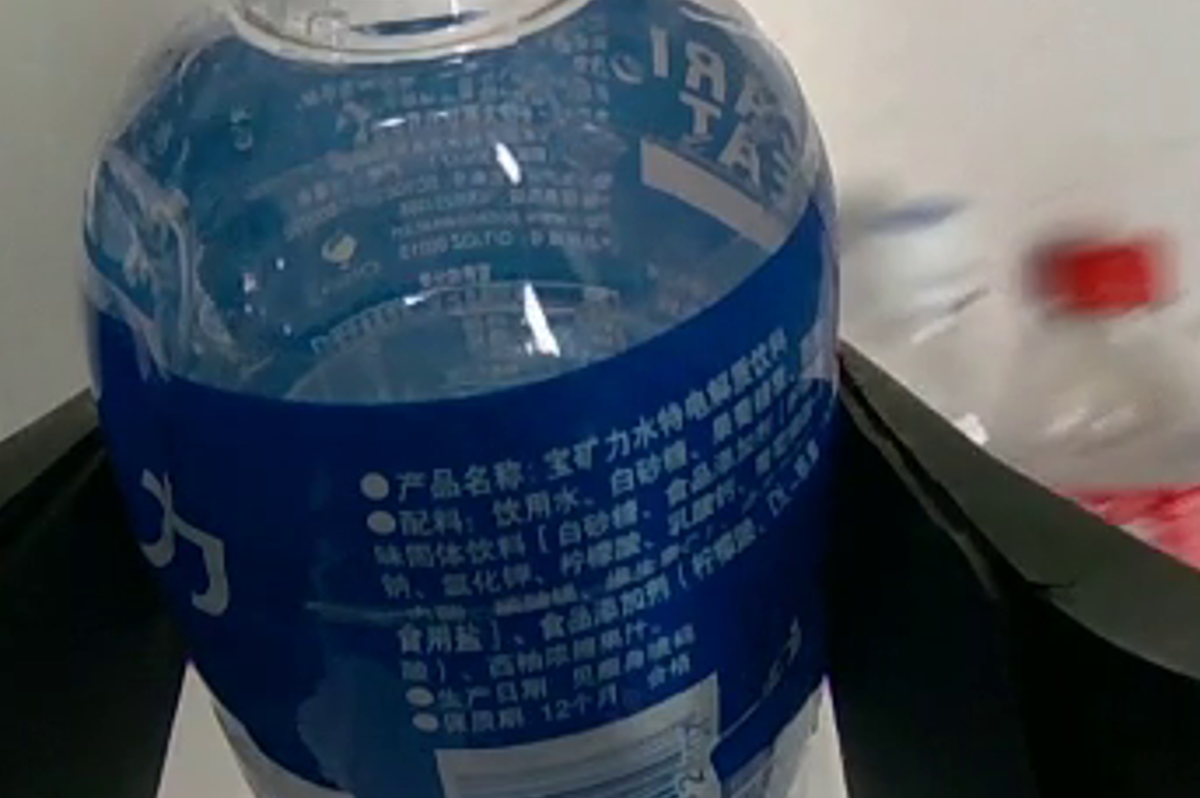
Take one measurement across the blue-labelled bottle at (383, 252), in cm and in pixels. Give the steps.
Real size ≈ 5.4 cm
Edges: (89, 252), (830, 252)
Size in pixels = 830 − 89 = 741 px
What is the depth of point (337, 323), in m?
0.086
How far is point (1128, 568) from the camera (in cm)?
8.5
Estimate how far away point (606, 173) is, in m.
0.093
